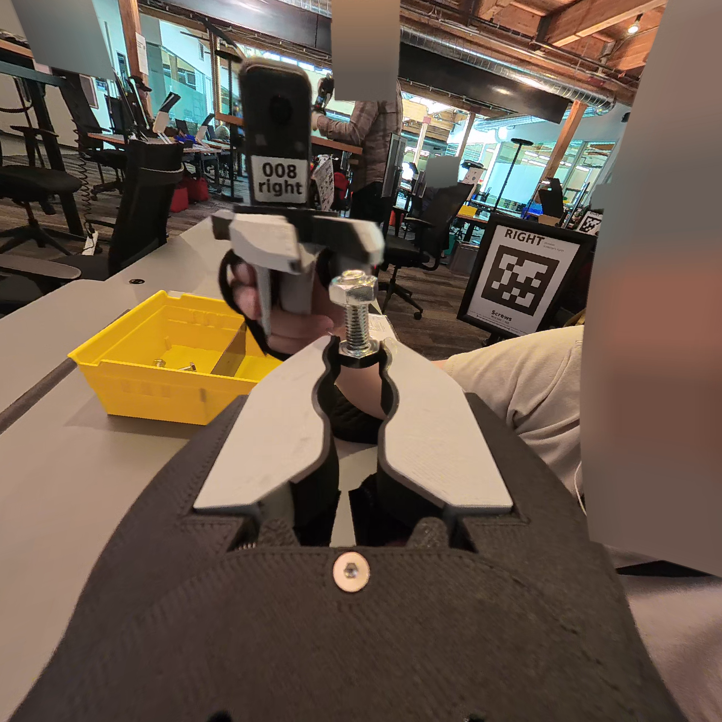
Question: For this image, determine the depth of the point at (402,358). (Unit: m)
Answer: 0.110

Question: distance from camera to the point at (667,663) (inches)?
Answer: 9.5

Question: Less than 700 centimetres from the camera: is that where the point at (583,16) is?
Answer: yep

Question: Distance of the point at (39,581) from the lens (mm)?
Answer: 260

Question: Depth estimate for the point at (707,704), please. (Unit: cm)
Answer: 21.9

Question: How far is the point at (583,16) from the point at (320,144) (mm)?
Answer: 5287

